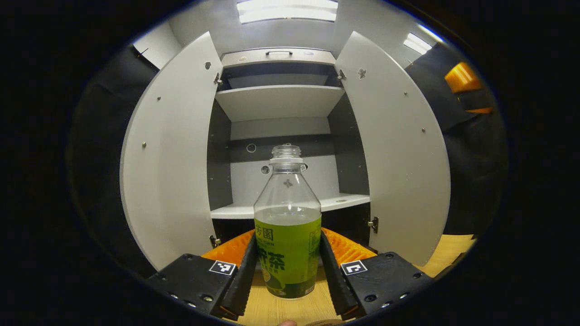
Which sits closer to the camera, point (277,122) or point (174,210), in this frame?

point (174,210)

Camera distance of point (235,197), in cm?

56.1 centimetres

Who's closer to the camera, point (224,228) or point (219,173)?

point (224,228)

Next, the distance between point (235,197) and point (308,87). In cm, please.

55.9 centimetres

